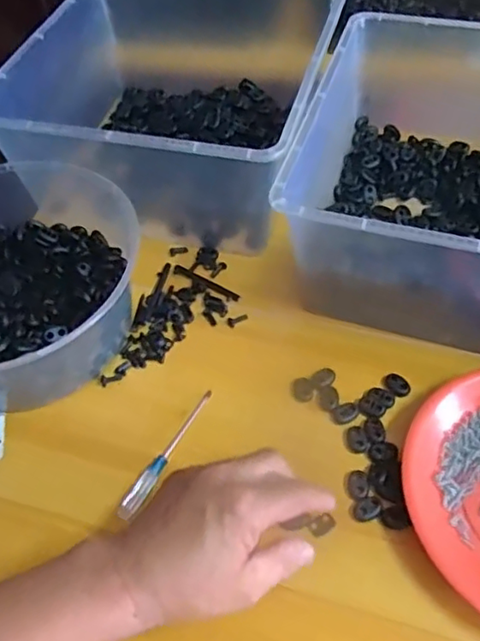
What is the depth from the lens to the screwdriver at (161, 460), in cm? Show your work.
Edges: (211, 393), (120, 518)
Real size parallel to the image plane ≈ 12.1 cm
Apparent size = √((211 - 120)² + (518 - 393)²) = 155 px
Focal length ≈ 610 px
Distance from the camera = focal length · real size / apparent size = 610 · 12.1 / 155 = 47.6 cm
